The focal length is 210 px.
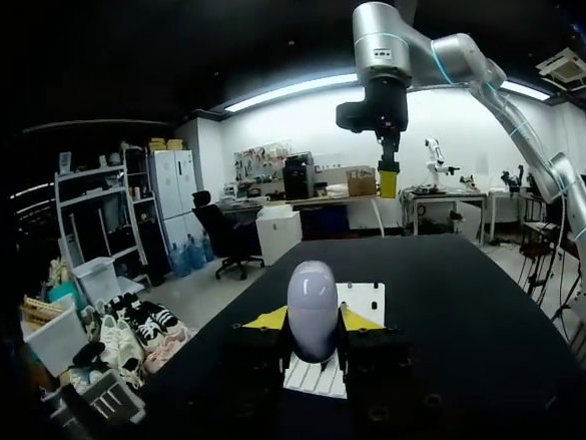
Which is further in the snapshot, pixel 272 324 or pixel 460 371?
pixel 460 371

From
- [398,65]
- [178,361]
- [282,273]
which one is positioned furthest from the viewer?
[282,273]

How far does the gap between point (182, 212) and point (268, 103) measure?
7.850ft

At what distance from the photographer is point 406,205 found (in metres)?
2.472

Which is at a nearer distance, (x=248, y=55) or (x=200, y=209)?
(x=200, y=209)

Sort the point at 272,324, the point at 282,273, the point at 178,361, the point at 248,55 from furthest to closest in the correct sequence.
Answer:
the point at 248,55 → the point at 282,273 → the point at 178,361 → the point at 272,324

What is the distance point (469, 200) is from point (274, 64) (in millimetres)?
3464

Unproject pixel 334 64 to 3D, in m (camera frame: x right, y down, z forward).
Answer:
(0.514, -2.255, 2.411)

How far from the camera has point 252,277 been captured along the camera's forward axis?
239.8 centimetres

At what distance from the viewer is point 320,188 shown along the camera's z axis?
303.3cm

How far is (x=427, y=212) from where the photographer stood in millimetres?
2733

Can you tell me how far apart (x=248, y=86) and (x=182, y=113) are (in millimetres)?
1454

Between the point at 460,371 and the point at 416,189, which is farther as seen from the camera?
the point at 416,189

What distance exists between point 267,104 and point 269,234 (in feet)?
8.032

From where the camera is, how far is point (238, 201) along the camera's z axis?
3415mm

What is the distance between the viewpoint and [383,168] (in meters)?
0.241

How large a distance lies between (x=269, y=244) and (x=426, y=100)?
3.095 m

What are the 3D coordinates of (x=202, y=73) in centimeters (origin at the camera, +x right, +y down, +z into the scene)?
(-163.7, -251.7, 277.4)

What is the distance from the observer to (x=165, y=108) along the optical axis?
3007 millimetres

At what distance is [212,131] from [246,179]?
1.260 meters

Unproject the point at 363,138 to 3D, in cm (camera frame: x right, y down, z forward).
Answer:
(102.5, -123.5, 289.4)

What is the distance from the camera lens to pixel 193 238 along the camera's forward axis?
324.2 cm

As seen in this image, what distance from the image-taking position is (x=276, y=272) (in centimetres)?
62.6
